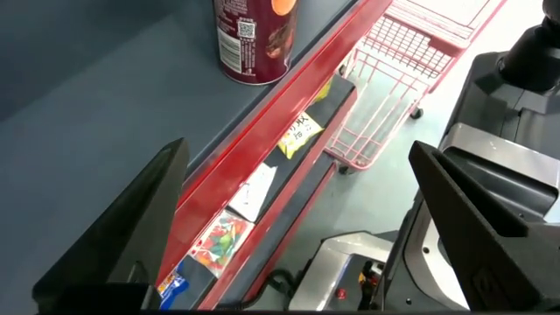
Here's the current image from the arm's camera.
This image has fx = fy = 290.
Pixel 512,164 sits 383 mm from the camera.
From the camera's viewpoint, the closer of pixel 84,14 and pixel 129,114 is pixel 129,114.
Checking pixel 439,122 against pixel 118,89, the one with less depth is pixel 118,89.
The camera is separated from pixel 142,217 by 85 mm.
